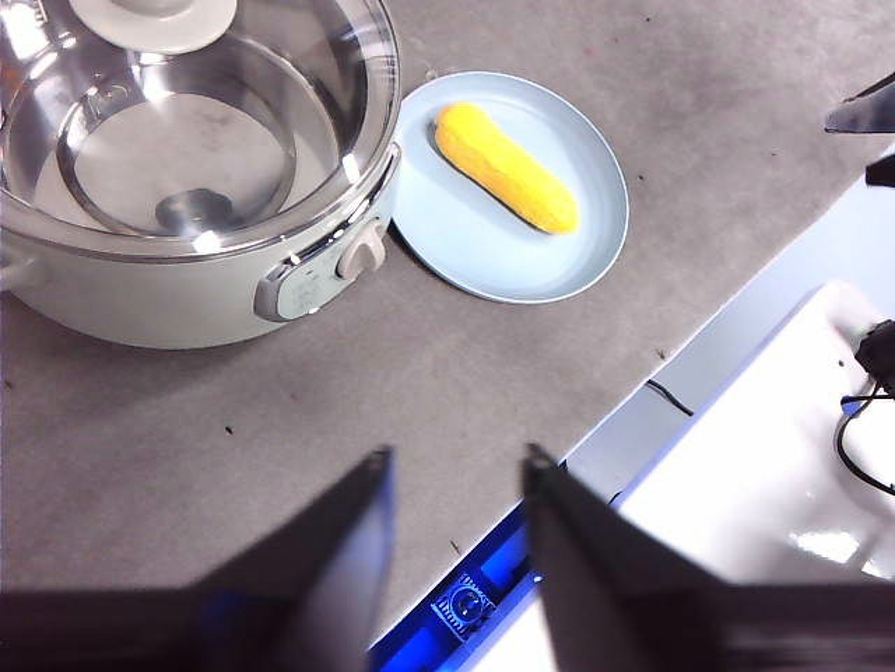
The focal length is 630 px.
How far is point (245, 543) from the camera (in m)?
0.37
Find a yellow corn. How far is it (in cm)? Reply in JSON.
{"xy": [473, 143], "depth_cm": 47.4}
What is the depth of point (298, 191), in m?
0.40
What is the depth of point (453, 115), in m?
0.48
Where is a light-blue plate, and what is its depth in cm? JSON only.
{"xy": [455, 224], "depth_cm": 47.3}
